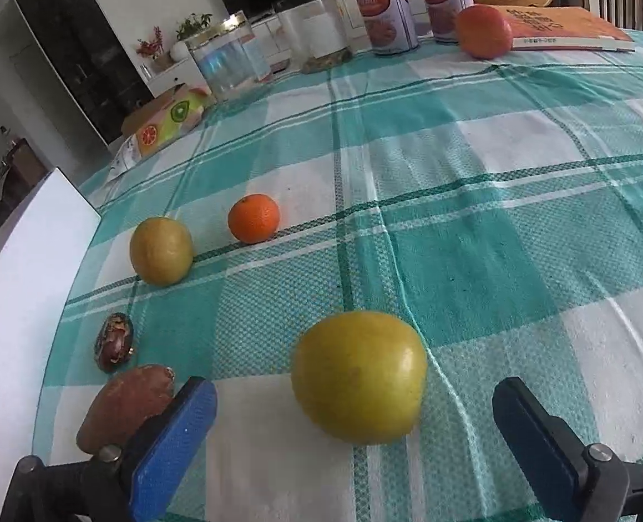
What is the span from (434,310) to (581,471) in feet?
0.342

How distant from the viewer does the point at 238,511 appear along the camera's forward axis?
0.394 feet

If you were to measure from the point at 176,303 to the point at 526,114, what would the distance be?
0.300 metres

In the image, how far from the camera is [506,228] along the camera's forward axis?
0.534 ft

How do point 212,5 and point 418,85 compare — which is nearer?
point 418,85

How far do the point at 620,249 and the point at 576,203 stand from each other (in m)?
0.040

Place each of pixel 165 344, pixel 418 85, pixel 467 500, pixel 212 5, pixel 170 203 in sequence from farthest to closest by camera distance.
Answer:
pixel 212 5, pixel 170 203, pixel 418 85, pixel 165 344, pixel 467 500

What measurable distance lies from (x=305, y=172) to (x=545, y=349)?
20.6 centimetres

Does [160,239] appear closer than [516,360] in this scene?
No

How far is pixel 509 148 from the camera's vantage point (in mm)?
200

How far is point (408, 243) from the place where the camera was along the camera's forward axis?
0.180 metres

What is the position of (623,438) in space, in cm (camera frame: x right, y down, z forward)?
(11.7, 6.8, 8.0)

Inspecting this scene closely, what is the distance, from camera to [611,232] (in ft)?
0.444

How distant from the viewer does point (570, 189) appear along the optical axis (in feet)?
0.533

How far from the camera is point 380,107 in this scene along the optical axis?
0.952ft

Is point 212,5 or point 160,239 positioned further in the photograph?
point 212,5

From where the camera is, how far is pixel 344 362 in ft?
0.342

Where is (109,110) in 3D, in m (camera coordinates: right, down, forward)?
(-2.066, -1.470, 2.602)

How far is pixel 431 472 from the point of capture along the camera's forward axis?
107 mm

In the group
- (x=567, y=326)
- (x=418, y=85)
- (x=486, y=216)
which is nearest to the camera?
(x=567, y=326)

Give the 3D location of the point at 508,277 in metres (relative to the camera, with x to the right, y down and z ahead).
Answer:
(0.089, 0.007, 0.145)

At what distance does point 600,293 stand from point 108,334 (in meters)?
0.282

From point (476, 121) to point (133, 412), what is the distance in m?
0.298
